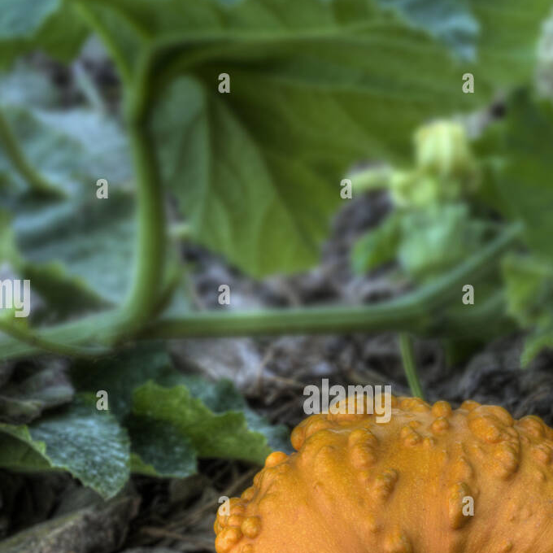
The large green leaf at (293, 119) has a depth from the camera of 60.7 cm.
